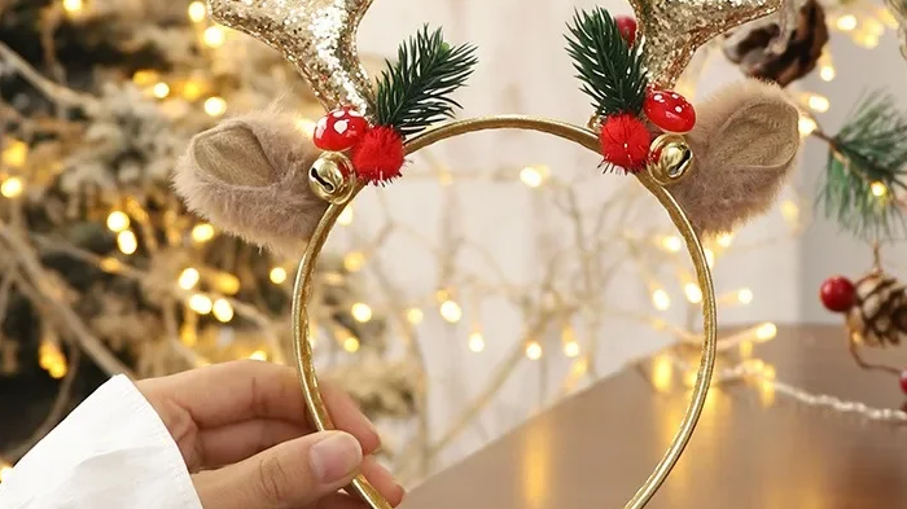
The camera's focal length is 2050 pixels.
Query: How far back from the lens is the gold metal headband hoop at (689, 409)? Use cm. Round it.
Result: approx. 63 centimetres
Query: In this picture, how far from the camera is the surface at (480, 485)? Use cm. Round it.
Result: approx. 69 centimetres
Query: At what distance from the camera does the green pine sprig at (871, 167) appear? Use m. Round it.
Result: approx. 0.81 metres
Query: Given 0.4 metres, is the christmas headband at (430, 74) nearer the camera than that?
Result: no
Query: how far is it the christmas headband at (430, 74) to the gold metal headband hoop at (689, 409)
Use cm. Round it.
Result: approx. 13 centimetres
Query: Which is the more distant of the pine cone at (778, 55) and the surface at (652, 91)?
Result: the pine cone at (778, 55)
